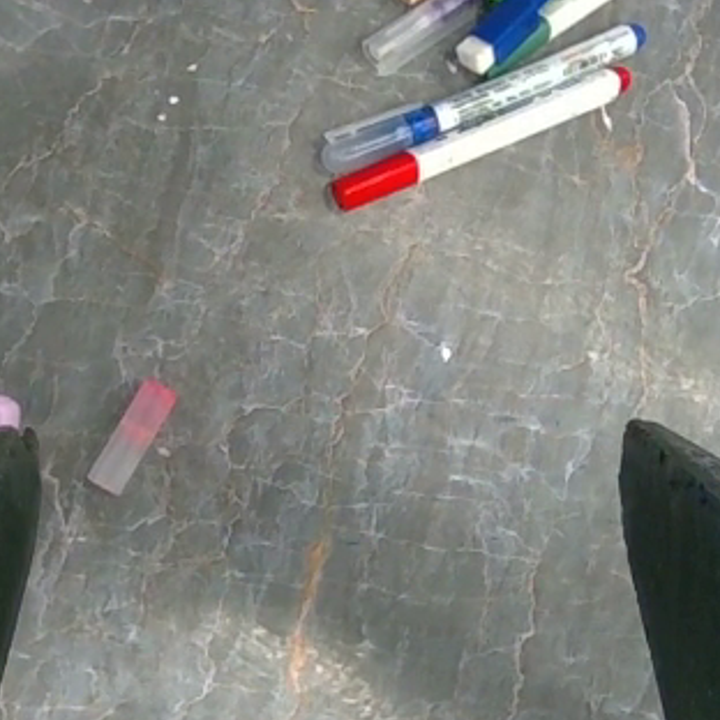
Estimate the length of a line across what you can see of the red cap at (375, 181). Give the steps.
Actual size ≈ 3.1 cm
Endpoints: (335, 198), (416, 165)
Size in pixels = √((416 - 335)² + (198 - 165)²) = 87 px
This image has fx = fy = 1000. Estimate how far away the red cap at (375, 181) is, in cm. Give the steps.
Depth = focal length · actual size / size in pixels = 1000 · 3.1 / 87 = 35.6 cm
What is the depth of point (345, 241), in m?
0.359
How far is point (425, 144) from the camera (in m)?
0.361
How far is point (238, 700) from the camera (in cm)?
34.5
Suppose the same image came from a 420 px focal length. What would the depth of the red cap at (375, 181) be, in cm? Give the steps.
Depth = focal length · actual size / size in pixels = 420 · 3.1 / 87 = 15.0 cm
